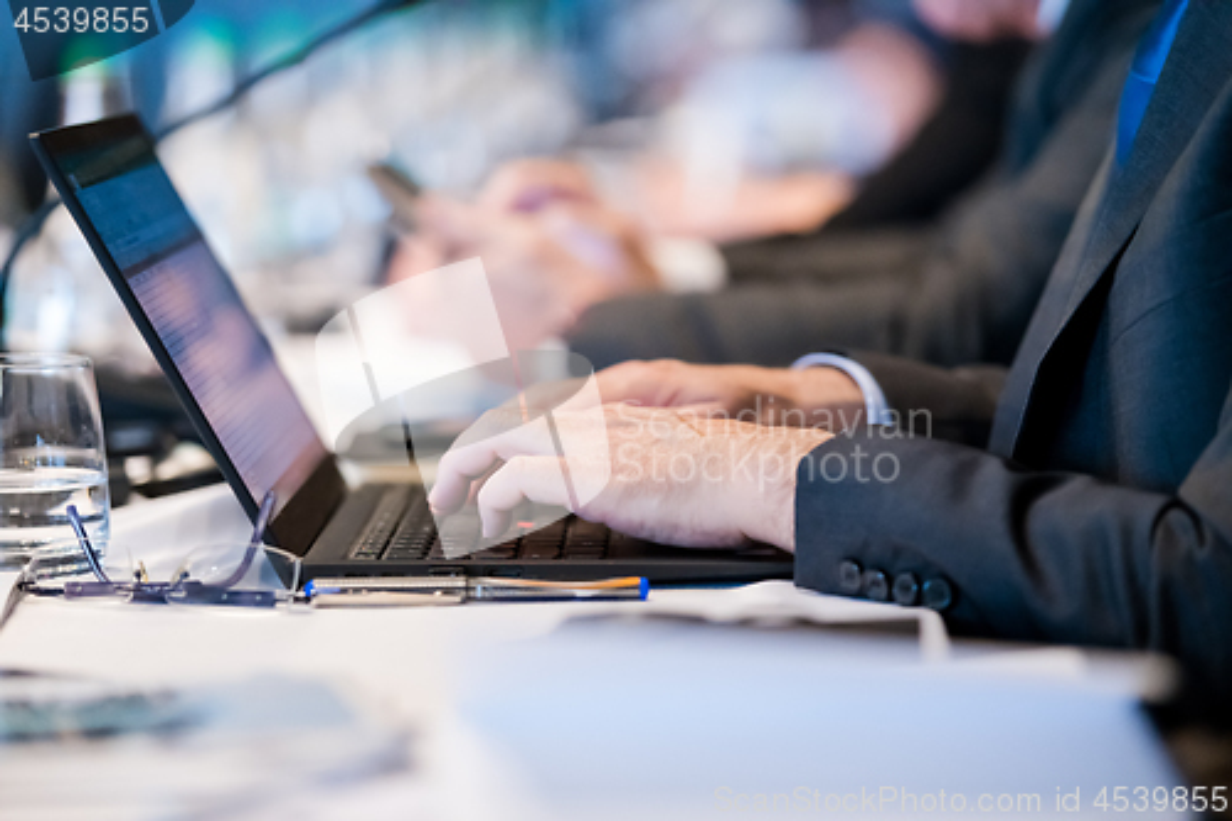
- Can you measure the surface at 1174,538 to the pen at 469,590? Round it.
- 25 centimetres.
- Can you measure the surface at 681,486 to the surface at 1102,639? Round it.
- 16 centimetres.
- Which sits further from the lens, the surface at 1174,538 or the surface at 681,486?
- The surface at 681,486.
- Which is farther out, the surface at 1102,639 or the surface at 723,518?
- The surface at 723,518.
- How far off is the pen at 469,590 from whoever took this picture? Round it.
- 49 centimetres.
